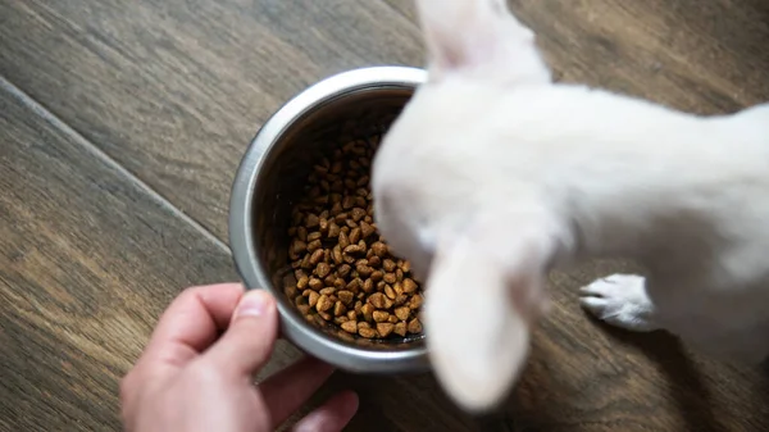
measured depth of the stainless steel bowl - 0.644 m.
